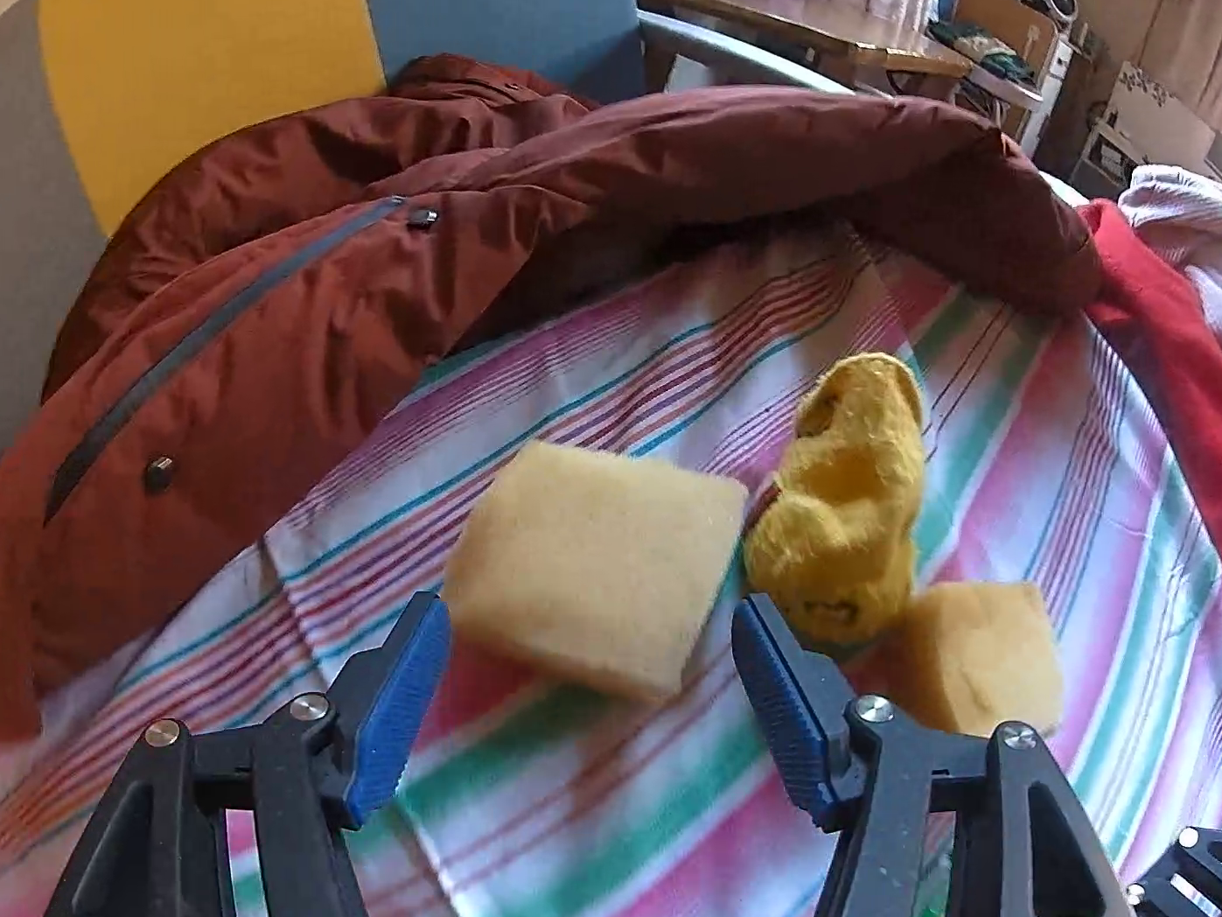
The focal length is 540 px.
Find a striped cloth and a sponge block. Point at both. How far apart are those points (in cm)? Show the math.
Striped cloth: pixel (560, 834), depth ~ 11.7 cm
Sponge block: pixel (590, 565), depth ~ 12.3 cm
Offset across the image ~ 7.5 cm
Depth offset = 12.3 - 11.7 = 0.6 cm
Total distance = sqrt(offset across the image**2 + depth offset**2) = sqrt(7.5**2 + 0.6**2) = 7.5 cm
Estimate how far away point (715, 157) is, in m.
0.178
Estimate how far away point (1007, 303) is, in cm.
23.7
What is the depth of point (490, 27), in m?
0.486
